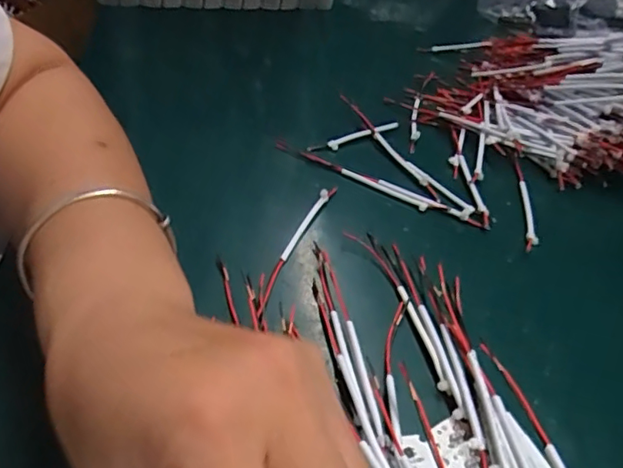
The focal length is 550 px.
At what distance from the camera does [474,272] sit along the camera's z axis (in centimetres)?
37.9

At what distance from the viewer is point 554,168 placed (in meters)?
0.475

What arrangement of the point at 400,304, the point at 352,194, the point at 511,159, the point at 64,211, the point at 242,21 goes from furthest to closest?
1. the point at 242,21
2. the point at 511,159
3. the point at 352,194
4. the point at 400,304
5. the point at 64,211

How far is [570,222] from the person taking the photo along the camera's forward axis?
1.497ft

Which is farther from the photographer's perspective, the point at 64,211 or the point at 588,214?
the point at 588,214

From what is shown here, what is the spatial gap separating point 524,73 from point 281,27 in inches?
12.38

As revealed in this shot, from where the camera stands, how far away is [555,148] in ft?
1.520

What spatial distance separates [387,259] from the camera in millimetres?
373

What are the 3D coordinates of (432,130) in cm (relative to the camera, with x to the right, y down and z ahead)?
(11.3, -9.7, 51.3)

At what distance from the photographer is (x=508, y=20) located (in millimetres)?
735

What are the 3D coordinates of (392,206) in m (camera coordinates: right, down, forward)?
(0.062, -0.021, 0.423)

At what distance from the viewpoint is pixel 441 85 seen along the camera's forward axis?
1.879ft

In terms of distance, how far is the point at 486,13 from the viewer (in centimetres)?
74.7

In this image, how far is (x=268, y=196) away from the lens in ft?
1.394

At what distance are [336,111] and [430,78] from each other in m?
0.133

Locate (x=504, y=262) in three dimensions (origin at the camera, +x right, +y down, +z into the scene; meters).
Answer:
(0.136, 0.020, 0.387)

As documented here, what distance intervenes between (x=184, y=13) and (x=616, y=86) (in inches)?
18.97

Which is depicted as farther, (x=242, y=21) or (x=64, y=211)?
(x=242, y=21)

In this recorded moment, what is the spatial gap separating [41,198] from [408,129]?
13.62 inches

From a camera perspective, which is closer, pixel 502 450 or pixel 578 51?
pixel 502 450

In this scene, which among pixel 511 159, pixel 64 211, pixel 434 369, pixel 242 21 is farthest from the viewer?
pixel 242 21

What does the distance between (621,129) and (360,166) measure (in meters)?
0.218

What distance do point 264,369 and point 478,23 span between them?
0.763m
